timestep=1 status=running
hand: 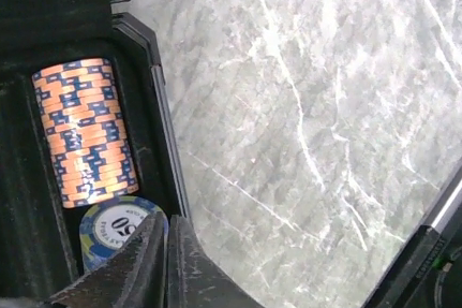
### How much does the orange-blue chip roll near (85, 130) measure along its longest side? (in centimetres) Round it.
It comes to about 7 cm.

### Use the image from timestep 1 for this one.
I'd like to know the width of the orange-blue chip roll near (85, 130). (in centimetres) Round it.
The orange-blue chip roll near (85, 130): about 4 cm.

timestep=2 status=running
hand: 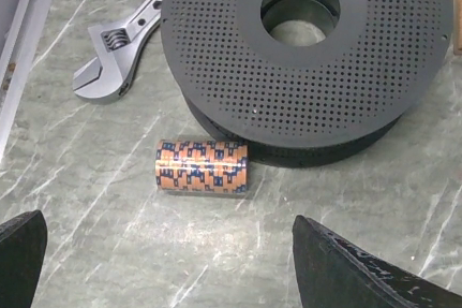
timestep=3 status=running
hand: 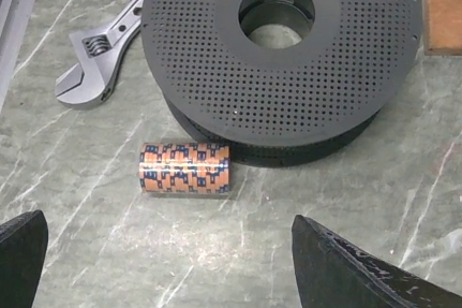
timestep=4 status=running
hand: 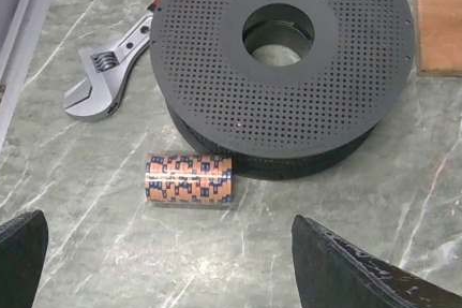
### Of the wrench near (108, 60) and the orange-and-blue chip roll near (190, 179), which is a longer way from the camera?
The wrench is farther.

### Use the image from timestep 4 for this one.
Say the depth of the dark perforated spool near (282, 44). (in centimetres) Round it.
Maybe 41 cm.

